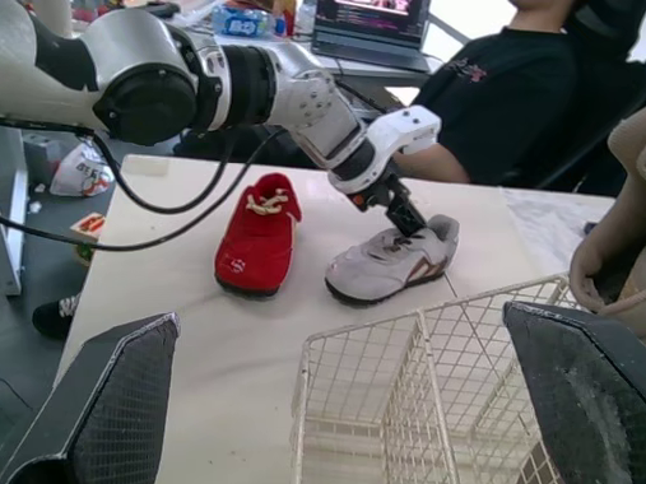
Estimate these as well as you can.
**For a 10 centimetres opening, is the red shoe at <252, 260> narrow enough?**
Yes.

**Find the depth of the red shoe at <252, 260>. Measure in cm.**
48.1 centimetres.

